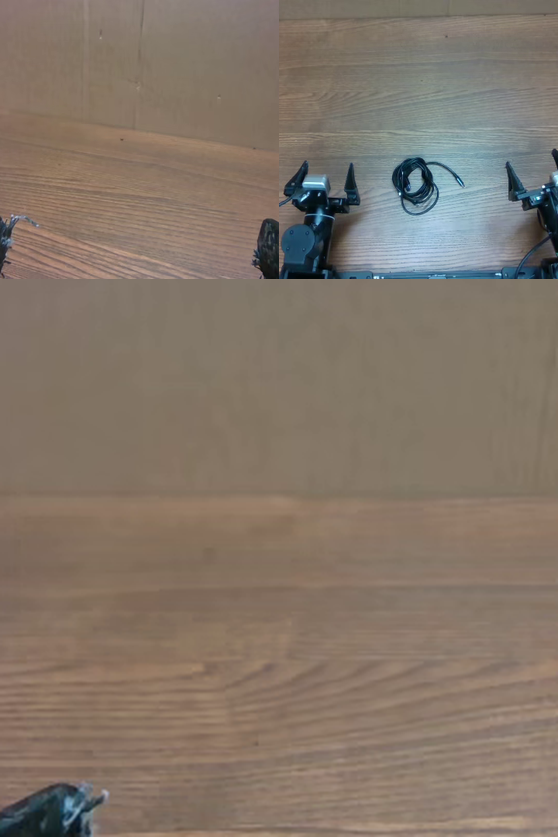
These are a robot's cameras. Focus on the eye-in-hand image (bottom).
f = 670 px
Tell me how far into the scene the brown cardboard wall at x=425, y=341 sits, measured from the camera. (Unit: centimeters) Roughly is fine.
56 centimeters.
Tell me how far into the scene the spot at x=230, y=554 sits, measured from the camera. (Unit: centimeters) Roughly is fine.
54 centimeters.
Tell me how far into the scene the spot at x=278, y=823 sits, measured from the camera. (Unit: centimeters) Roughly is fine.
30 centimeters.
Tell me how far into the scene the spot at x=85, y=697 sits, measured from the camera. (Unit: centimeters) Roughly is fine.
40 centimeters.
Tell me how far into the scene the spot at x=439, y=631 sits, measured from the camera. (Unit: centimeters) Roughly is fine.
42 centimeters.
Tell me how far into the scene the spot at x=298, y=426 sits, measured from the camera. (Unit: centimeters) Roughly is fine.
61 centimeters.
